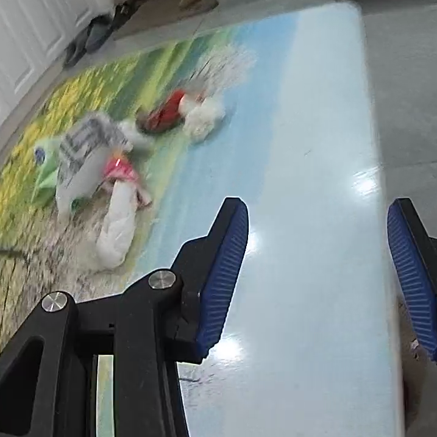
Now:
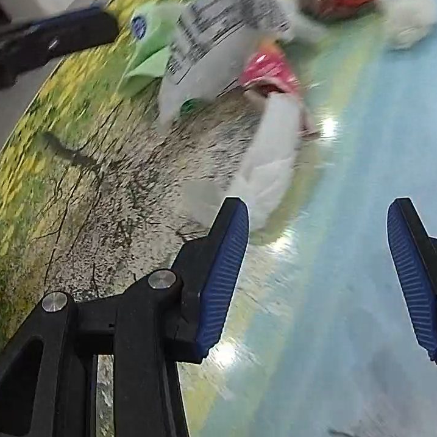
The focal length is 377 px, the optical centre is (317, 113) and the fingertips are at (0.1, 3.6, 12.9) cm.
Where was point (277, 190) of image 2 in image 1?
[125, 236]
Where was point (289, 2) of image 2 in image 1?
[130, 124]
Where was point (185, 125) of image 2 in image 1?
[76, 217]
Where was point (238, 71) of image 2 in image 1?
[102, 175]
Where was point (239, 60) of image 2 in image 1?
[101, 167]
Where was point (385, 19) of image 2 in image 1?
[185, 124]
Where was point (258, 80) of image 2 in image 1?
[110, 176]
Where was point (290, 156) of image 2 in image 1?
[130, 216]
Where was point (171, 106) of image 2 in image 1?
[65, 204]
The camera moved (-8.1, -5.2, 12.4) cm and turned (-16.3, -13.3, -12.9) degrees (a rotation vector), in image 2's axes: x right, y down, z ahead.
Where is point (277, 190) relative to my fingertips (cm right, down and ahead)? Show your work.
In image 1: (125, 236)
Lens distortion: too large to triangulate
Depth ~ 19.4 cm
Right of the camera = (x - centre x) * depth / focal length = (277 - 317) * 19.4 / 377 = -2.1 cm
Down from the camera = (y - centre y) * depth / focal length = (190 - 113) * 19.4 / 377 = 4.0 cm
Offset = (right, down, depth) - fingertips = (-2.1, 4.0, 19.4) - (0.1, 3.6, 12.9) = (-2.2, 0.4, 6.5) cm
Is that point where the fingertips would close? no
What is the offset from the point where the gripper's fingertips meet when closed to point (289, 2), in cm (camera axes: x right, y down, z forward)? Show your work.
In image 1: (130, 124)
Lens distortion: too large to triangulate
Depth ~ 27.6 cm
Right of the camera ~ -2.1 cm
Down from the camera ~ -8.4 cm
Offset = (right, down, depth) - fingertips = (-2.1, -8.4, 27.6) - (0.1, 3.6, 12.9) = (-2.2, -12.0, 14.7) cm
Is that point where the fingertips would close? no
